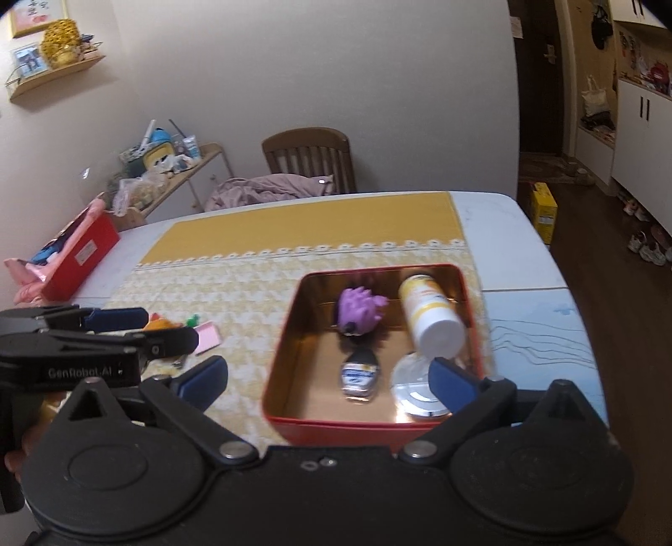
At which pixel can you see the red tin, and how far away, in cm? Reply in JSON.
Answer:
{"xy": [357, 424], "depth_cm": 21.6}

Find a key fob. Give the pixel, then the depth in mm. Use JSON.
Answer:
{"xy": [359, 375], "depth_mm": 289}

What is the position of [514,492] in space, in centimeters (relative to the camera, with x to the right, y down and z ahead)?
(3.3, 3.6, 3.9)

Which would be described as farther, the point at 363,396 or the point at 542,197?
the point at 542,197

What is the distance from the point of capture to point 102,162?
0.91m

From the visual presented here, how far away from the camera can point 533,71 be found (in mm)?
1765

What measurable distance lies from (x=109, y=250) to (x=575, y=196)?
8.903 ft

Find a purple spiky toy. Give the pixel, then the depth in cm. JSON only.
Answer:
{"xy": [360, 310], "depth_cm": 31.8}

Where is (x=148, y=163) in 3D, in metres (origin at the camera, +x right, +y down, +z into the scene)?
(-0.706, -0.484, 1.007)

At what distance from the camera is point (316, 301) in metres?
0.38

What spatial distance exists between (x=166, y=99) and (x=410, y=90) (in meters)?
1.07

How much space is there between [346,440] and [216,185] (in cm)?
124.4

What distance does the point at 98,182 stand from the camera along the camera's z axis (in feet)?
2.92

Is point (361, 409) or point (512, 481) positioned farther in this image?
point (361, 409)

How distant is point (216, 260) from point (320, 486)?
558 mm

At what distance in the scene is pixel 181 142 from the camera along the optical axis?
3.697ft

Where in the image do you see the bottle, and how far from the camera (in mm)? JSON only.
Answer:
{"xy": [431, 317], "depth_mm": 255}

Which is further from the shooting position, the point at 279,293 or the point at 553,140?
the point at 553,140

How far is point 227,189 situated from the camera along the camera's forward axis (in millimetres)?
1157

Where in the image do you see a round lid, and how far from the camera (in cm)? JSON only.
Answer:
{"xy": [418, 389], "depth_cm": 25.9}

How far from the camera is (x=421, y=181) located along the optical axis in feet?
4.05

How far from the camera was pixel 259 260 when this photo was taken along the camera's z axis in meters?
0.52
